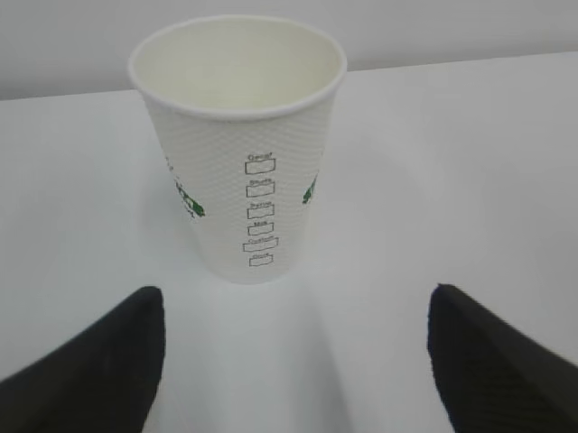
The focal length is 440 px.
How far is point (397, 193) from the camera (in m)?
0.294
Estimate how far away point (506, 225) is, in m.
0.273
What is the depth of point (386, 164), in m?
0.316
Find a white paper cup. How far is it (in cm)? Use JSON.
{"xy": [237, 89], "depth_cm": 23.0}
